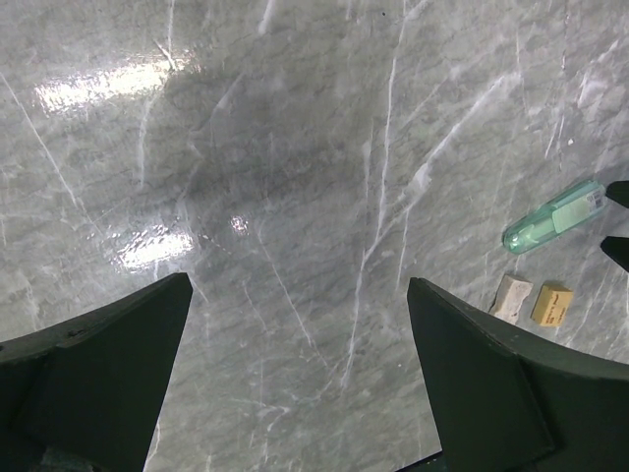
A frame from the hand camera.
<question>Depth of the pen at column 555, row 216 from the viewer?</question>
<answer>around 28.0 cm</answer>
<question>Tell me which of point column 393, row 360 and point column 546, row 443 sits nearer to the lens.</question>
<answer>point column 546, row 443</answer>
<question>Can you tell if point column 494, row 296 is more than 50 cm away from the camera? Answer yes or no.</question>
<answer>no</answer>
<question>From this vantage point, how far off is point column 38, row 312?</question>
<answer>around 21.6 cm</answer>
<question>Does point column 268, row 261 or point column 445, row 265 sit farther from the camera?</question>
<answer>point column 445, row 265</answer>
